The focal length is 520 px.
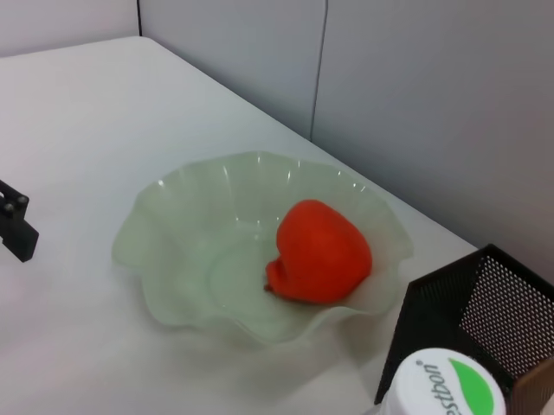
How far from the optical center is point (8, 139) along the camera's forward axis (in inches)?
22.70

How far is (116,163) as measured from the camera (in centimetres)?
55.6

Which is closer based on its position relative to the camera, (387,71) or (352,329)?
(352,329)

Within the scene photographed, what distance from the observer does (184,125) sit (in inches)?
25.01

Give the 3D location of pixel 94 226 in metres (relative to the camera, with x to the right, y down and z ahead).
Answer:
(-0.168, 0.016, 0.471)

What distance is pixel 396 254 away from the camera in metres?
0.399

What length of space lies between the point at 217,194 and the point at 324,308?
0.142 m

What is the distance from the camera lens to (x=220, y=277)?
430mm

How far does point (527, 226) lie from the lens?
0.480 meters

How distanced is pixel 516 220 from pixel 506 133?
0.083 meters

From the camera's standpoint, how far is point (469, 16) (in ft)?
1.472

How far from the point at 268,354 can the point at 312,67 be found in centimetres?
36.3

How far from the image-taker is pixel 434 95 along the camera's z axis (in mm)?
502

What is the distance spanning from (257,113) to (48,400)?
1.428ft

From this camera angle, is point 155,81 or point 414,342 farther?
point 155,81

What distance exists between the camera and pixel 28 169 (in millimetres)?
534

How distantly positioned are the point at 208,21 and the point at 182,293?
46.5 centimetres

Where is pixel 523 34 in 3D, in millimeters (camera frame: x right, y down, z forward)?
(191, -139, 421)

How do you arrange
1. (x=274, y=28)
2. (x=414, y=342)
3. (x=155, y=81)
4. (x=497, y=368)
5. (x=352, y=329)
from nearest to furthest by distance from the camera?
(x=497, y=368)
(x=414, y=342)
(x=352, y=329)
(x=274, y=28)
(x=155, y=81)

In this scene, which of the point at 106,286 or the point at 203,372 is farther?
the point at 106,286

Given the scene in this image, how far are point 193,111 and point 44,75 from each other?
22.1cm

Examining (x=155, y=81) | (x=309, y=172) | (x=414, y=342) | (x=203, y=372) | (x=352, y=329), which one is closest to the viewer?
(x=414, y=342)

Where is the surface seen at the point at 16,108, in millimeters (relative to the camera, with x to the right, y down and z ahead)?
(-319, -120, 634)
